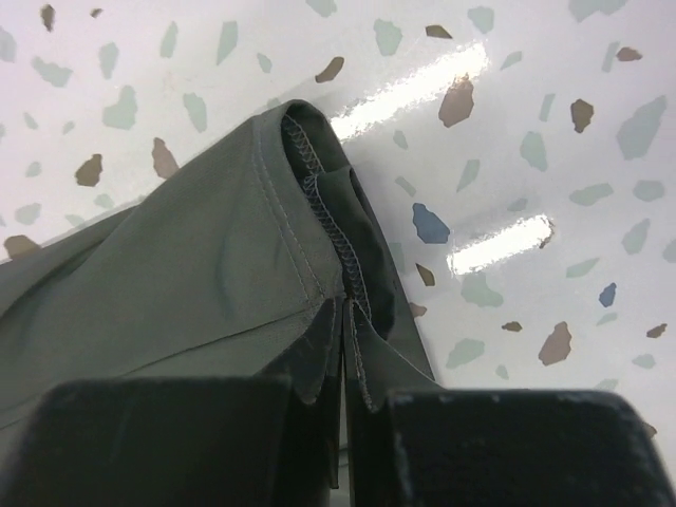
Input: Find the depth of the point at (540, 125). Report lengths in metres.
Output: 0.167
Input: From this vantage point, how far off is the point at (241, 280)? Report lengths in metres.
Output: 0.209
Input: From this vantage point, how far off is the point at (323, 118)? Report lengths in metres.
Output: 0.177
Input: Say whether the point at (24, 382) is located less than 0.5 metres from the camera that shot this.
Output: yes
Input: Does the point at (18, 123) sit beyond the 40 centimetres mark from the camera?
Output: no
